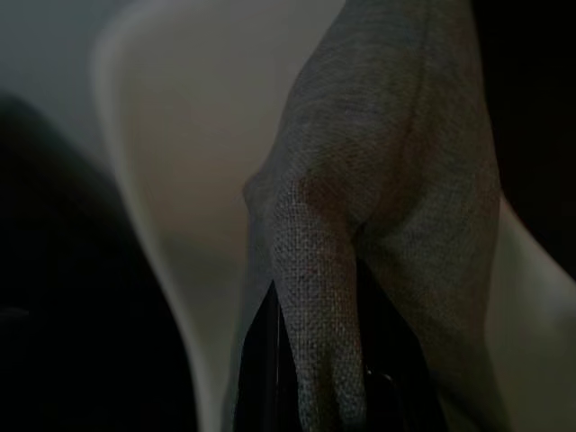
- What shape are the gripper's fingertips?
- They taper upward to narrow points.
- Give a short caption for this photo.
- Gripper holding an item in dim light
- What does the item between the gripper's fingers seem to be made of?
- It seems to be made of woven fabric.
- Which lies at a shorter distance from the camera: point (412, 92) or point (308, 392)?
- Point (308, 392).
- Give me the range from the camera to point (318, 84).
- 4.4 inches.
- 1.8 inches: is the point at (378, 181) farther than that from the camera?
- Yes.
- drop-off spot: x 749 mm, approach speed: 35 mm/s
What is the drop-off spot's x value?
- 749 mm
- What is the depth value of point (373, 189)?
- 3.8 inches.
